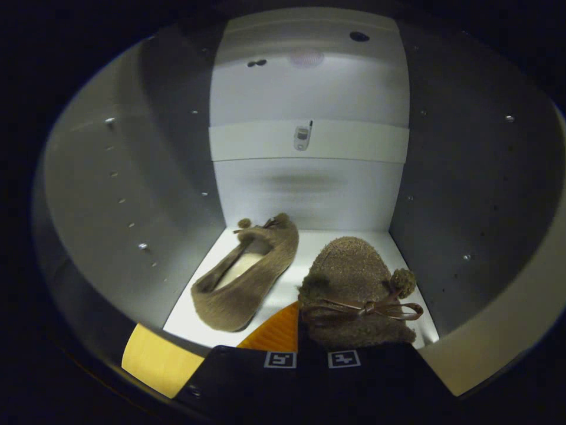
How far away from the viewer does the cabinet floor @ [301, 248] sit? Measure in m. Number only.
0.333
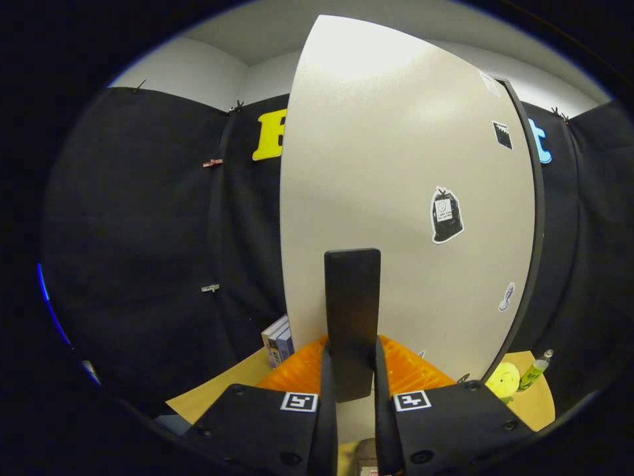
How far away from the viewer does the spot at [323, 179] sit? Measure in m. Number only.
0.137
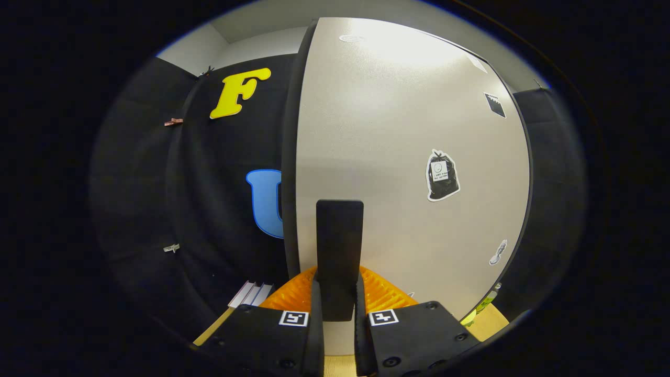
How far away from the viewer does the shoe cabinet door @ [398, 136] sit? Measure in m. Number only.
0.136
